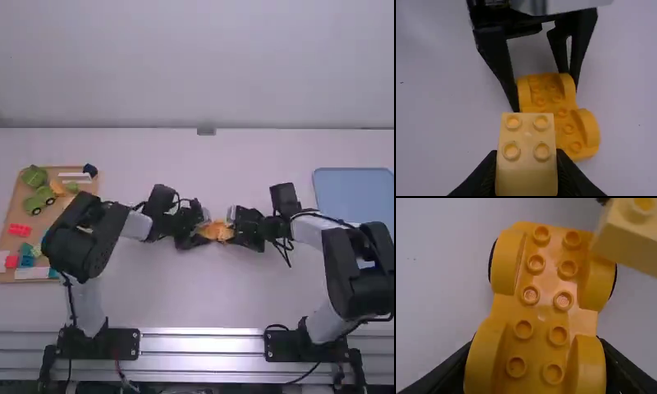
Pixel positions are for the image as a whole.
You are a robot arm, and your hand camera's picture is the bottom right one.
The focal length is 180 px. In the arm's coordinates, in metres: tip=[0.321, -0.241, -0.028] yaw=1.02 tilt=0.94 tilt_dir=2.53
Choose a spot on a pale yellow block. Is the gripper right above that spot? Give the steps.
Pale yellow block: at (642, 230)
Spot straight below the gripper: (535, 349)
Gap right in the image: about 0.031 m
Gap up in the image: about 0.030 m
Image right, in the arm's axes = (cos(yaw), sin(yaw)) = (cos(1.02), sin(1.02)) = (0.523, 0.852)
Image up, in the arm's axes = (-sin(yaw), cos(yaw)) = (-0.852, 0.523)
Move = gap right * image right + gap up * image up = 0.031 * (0.523, 0.852) + 0.030 * (-0.852, 0.523) = (-0.009, 0.042) m
New position = tip + move = (0.321, -0.241) + (-0.009, 0.042) = (0.312, -0.199) m
Distance to move = sqrt((-0.009)^2 + 0.042^2) = 0.043 m
Lined up (within 0.02 m)? 0.043 >= 0.02, so no
